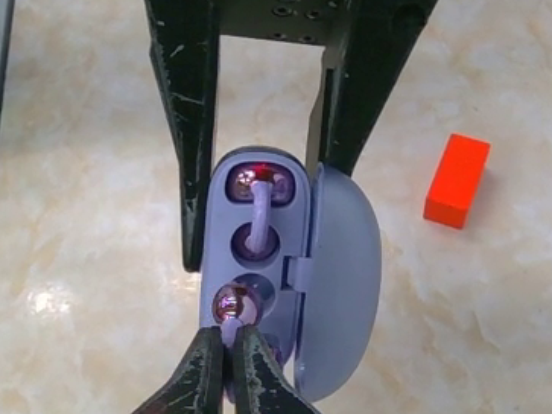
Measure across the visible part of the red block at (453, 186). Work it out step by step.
Physical size ≈ 5.4 cm
Edges: (441, 223), (470, 139)
Size in the image = √((470 − 441)² + (223 − 139)²) = 89 px
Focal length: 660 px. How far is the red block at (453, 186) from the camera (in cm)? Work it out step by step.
Depth = focal length × physical size / size in the image = 660 × 5.4 / 89 = 40.0 cm
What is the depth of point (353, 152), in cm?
17.0
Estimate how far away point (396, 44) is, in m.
0.155
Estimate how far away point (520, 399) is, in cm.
35.4
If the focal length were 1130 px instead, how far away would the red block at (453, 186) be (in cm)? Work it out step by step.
Depth = focal length × physical size / size in the image = 1130 × 5.4 / 89 = 68.6 cm
